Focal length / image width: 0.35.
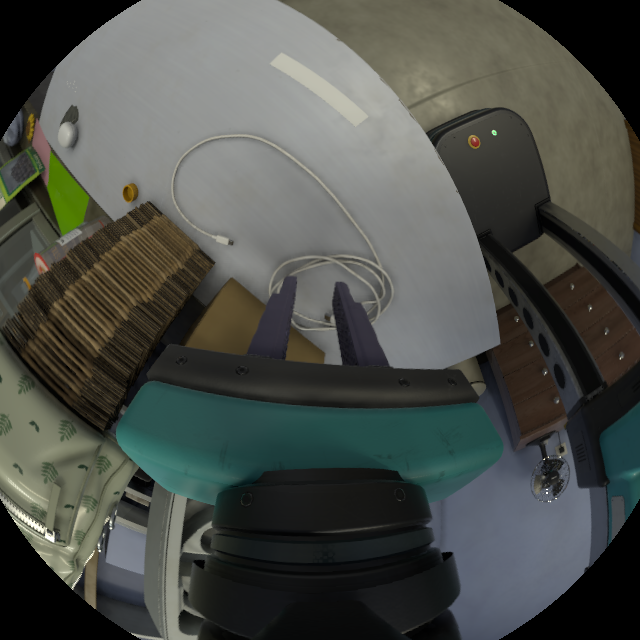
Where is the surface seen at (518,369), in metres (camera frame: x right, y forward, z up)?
(1.078, 0.835, -0.269)

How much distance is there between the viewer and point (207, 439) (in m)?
0.045

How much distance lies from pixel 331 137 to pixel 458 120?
0.709 metres

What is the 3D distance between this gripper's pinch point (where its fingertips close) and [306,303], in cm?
15.0

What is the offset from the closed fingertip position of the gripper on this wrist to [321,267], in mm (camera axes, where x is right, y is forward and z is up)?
(7, 100, 47)

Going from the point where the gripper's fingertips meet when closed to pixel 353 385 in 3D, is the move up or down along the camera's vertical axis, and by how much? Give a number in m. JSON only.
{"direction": "down", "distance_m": 0.050}

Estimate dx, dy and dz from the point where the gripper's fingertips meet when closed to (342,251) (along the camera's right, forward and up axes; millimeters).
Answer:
(35, 78, 64)

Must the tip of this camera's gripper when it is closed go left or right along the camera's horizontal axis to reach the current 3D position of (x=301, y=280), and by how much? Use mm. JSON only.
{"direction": "left", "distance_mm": 23}

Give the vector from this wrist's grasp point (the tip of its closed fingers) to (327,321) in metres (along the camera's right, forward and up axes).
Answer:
(0.018, 0.172, -0.030)

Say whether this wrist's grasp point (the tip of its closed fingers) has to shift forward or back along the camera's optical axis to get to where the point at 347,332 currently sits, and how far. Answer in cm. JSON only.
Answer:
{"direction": "back", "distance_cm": 7.6}

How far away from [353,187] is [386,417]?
24.6 centimetres

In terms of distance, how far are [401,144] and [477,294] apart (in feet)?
0.838

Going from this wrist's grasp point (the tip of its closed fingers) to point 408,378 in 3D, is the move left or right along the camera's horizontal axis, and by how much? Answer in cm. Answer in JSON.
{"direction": "right", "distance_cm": 3.9}

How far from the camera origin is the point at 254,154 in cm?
20.2

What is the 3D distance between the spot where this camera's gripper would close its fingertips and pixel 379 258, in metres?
0.129

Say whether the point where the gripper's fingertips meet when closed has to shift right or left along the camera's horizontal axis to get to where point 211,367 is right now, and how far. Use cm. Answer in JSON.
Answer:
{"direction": "left", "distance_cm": 3.3}

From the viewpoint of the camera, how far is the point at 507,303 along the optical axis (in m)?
1.104

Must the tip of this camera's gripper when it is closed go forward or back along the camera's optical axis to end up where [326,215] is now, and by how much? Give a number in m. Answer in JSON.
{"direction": "forward", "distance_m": 0.046}

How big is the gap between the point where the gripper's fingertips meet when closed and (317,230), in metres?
0.107

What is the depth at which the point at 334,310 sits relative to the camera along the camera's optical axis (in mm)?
192
